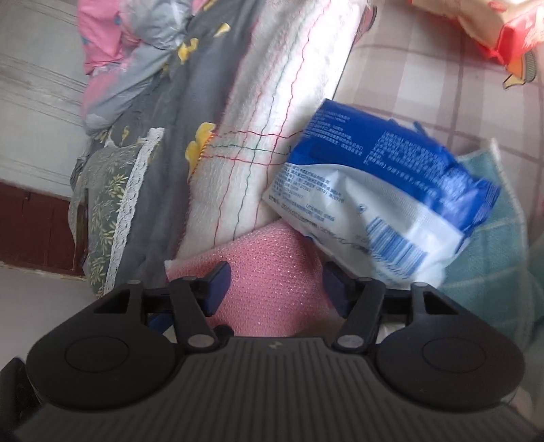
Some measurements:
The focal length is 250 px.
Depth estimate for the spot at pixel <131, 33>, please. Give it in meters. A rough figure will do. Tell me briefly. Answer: Depth: 0.49m.
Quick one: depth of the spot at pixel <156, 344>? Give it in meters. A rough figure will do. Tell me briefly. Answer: Approximately 0.05m.
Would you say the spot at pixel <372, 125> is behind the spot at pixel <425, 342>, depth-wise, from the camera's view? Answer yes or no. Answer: yes
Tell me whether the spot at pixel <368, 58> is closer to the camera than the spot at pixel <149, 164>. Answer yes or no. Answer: yes
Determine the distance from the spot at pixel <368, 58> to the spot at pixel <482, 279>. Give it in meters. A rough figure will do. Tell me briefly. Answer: Roughly 0.20m.
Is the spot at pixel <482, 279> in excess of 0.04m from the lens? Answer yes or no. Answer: yes
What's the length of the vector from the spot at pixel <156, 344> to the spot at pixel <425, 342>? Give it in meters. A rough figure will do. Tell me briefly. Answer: About 0.07m.
